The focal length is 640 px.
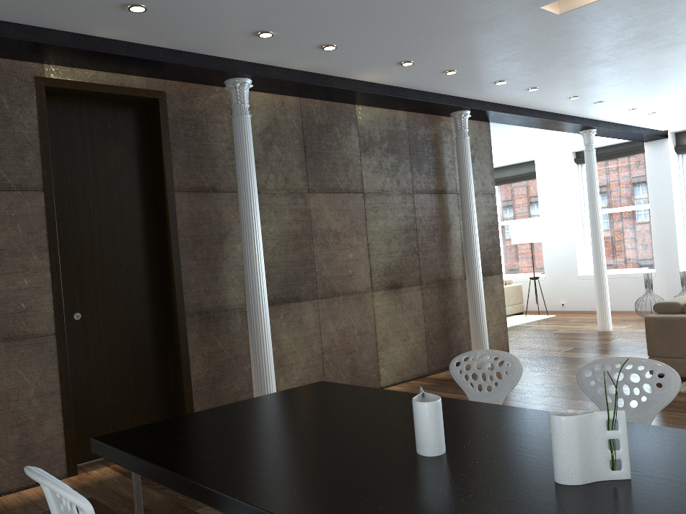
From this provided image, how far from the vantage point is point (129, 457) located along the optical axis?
224cm

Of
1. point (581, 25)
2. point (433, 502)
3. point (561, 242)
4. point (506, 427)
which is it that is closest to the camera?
point (433, 502)

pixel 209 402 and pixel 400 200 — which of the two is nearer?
pixel 209 402

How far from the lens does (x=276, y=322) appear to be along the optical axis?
5.69m

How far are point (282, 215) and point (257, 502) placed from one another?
4257 mm

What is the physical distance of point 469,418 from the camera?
234 cm

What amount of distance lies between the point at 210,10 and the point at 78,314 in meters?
2.41

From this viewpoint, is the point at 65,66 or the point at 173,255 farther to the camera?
the point at 173,255

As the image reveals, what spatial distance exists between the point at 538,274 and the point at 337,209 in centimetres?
784

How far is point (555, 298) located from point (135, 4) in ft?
33.7

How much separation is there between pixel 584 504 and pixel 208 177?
4.36m

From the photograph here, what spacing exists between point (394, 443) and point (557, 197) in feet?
35.9

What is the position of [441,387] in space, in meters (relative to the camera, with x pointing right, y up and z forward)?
(0.97, -1.30, 6.35)

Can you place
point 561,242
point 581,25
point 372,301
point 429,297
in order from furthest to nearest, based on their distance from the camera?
point 561,242 → point 429,297 → point 372,301 → point 581,25

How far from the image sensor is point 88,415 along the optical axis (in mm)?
4786

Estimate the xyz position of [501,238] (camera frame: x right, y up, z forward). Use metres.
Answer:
(3.35, 0.38, 13.54)

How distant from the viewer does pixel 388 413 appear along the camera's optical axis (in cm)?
251

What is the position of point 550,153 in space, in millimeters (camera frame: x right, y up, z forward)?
(3959, 1966, 12217)

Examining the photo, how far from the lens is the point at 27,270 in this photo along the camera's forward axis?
4350 millimetres

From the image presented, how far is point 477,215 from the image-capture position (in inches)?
305

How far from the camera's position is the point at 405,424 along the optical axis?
7.65 ft

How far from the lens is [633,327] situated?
9.31m

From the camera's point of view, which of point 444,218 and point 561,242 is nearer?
point 444,218
